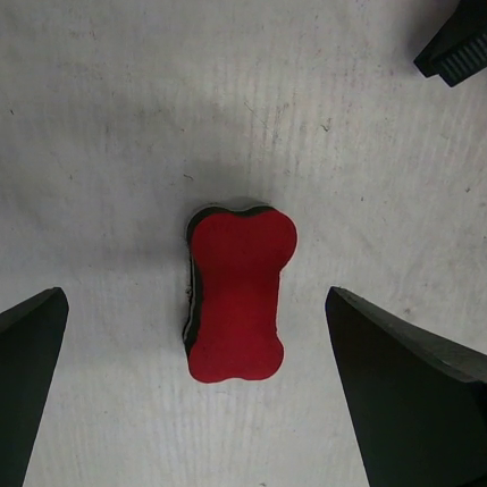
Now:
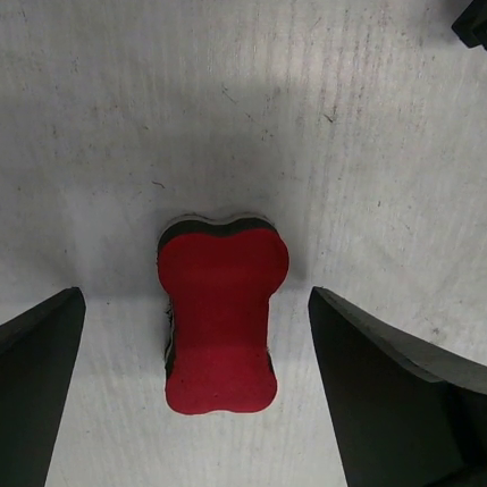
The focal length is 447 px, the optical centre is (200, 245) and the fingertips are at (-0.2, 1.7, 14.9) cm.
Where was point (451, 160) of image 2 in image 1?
[416, 165]
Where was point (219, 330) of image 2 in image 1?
[238, 301]
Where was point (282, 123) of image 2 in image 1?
[289, 130]
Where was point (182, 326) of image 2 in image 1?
[207, 297]
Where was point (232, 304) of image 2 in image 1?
[250, 277]
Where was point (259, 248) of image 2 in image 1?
[274, 227]
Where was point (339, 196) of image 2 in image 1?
[331, 192]
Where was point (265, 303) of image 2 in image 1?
[277, 276]
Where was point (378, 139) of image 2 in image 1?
[361, 146]
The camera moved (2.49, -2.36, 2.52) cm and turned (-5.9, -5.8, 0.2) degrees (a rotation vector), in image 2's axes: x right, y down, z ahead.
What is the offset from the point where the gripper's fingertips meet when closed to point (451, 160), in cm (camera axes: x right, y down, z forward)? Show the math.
Match in image 1: (416, 165)
Lens distortion: small
Corrected for the turn = (416, 165) rotated by (5.9, 5.8, -0.2) degrees = (481, 109)
Shift in y = 109 - 160 = -51 px
Pixels from centre = 109 - 245 = -136 px
Depth = (focal length × move down - pixels from centre × move ahead) / shift = (447 × (-2.36) - (-136) × 2.52) / (-51) = (-1054.92 - (-342.72)) / (-51) = -712.2 / (-51) = 14.0 cm
Right of the camera = (x - centre x) × depth / focal length = (451 - 200) × 14.0 / 447 = 7.9 cm
Down from the camera = (y - centre y) × depth / focal length = (160 - 245) × 14.0 / 447 = -2.7 cm
From the fingertips = (right, down, depth) - fingertips = (7.9, -2.7, 14.0) - (-0.2, 1.7, 14.9) = (8.1, -4.4, -0.9) cm
Would the fingertips close on that exact spot? no
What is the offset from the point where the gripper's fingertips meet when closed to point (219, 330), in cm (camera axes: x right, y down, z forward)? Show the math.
Match in image 1: (238, 301)
Lens distortion: small
Corrected for the turn = (238, 301) rotated by (5.9, 5.8, -0.2) degrees = (284, 255)
Shift in y = 255 - 330 = -75 px
Pixels from centre = 255 - 245 = 10 px
Depth = (focal length × move down - pixels from centre × move ahead) / shift = (447 × (-2.36) - 10 × 2.52) / (-75) = (-1054.92 - 25.2) / (-75) = -1080.12 / (-75) = 14.4 cm
Right of the camera = (x - centre x) × depth / focal length = (219 - 200) × 14.4 / 447 = 0.6 cm
Down from the camera = (y - centre y) × depth / focal length = (330 - 245) × 14.4 / 447 = 2.7 cm
From the fingertips = (right, down, depth) - fingertips = (0.6, 2.7, 14.4) - (-0.2, 1.7, 14.9) = (0.8, 1.0, -0.5) cm
Would the fingertips close on that exact spot? yes
